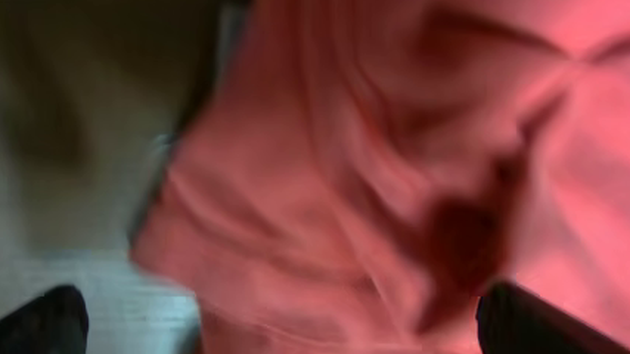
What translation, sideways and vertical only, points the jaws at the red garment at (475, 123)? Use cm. right 4.7, up 2.5
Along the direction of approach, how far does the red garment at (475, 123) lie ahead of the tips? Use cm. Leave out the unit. 3.5
